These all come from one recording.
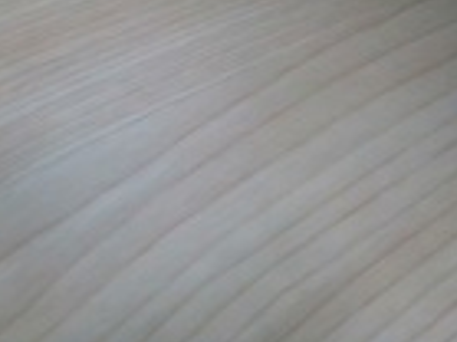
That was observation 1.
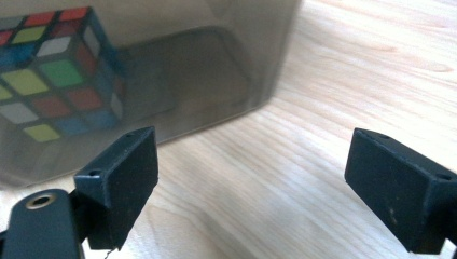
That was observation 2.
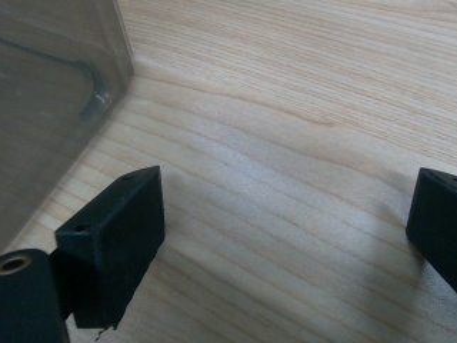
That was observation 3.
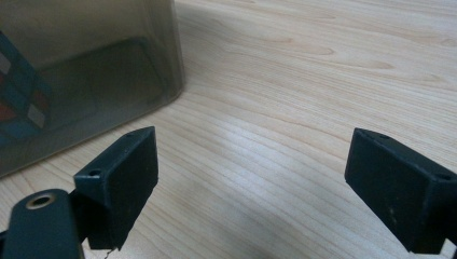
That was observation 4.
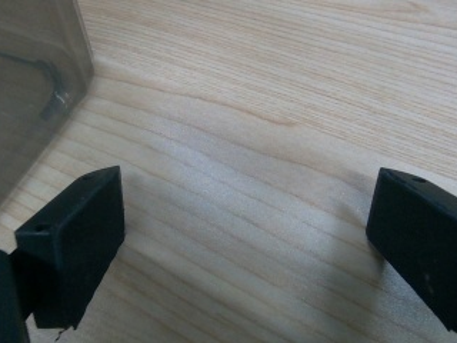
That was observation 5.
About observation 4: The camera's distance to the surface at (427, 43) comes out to 218mm.
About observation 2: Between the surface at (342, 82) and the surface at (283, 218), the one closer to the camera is the surface at (283, 218).
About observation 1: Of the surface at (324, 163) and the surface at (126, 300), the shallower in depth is the surface at (126, 300).
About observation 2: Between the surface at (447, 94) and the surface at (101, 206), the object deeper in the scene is the surface at (447, 94).
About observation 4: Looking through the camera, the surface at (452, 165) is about 144mm away.
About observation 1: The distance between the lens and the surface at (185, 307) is 143mm.
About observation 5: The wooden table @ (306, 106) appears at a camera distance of 127mm.
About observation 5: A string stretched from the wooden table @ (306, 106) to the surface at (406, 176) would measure 53mm.
